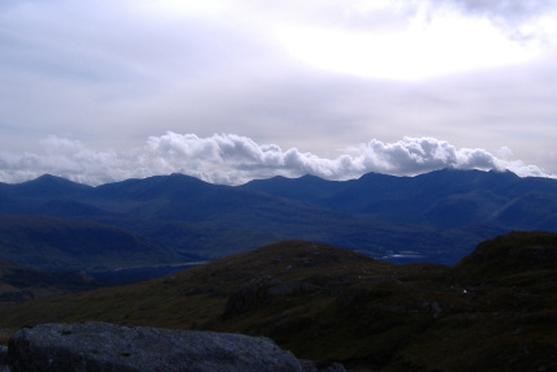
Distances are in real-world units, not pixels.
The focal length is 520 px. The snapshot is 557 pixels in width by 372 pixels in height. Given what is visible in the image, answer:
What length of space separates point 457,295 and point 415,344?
16398mm

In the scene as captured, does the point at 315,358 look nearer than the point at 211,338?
No

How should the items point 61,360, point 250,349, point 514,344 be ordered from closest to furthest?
point 61,360
point 250,349
point 514,344

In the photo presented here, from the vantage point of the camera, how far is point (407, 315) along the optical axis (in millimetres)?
70433

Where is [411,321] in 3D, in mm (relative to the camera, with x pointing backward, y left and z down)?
(-68308, -17756, 18070)

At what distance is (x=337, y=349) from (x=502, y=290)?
2454cm

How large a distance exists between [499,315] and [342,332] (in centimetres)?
2235

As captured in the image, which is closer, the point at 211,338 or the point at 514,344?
the point at 211,338

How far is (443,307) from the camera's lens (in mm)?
69332

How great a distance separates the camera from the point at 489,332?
5544 centimetres

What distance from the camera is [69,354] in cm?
1226

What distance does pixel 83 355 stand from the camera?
12.2 m

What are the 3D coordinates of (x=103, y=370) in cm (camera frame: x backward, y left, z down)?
(-1194, 393, 415)

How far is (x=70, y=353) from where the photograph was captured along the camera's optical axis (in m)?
12.3

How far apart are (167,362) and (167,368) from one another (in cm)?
23

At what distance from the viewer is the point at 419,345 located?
61037mm

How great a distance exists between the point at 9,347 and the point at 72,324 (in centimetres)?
151

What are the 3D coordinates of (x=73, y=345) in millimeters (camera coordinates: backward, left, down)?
(-12556, 4829, 3771)

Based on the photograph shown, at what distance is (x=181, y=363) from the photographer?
41.4 ft

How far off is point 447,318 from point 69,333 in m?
59.8

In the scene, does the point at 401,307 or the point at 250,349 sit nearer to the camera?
the point at 250,349

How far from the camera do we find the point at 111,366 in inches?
472

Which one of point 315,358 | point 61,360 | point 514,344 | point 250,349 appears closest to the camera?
point 61,360
